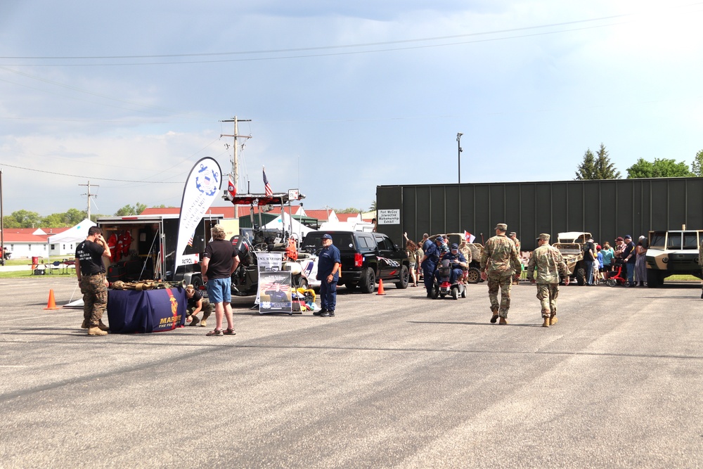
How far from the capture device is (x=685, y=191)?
31141mm

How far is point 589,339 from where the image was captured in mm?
11156

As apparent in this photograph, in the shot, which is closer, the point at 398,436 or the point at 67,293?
the point at 398,436

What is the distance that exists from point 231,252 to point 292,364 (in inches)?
140

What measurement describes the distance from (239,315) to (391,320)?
3537 mm

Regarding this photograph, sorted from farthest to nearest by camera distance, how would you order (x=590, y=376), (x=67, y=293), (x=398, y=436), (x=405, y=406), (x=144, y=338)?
(x=67, y=293)
(x=144, y=338)
(x=590, y=376)
(x=405, y=406)
(x=398, y=436)

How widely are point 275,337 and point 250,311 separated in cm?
483

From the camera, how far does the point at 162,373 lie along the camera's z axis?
838 centimetres

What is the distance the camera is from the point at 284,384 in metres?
7.66

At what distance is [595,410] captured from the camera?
6.43 meters

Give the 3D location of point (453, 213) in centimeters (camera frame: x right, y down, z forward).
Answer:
(485, -100, 3344)

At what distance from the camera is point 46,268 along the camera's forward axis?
48156 millimetres

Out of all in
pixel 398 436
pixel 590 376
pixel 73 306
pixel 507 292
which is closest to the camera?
pixel 398 436

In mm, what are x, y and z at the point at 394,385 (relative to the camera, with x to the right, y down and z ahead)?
(460, 1633, 7613)

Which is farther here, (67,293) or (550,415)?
(67,293)

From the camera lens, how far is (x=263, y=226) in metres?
23.0

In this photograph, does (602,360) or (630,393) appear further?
(602,360)

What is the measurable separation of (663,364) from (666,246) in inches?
702

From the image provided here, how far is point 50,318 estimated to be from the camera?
1479cm

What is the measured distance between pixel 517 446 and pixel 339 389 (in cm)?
249

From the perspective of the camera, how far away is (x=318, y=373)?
27.3 ft

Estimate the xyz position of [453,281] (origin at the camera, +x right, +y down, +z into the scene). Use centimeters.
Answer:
(283, 130, 1948)

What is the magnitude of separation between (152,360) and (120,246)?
1083 cm
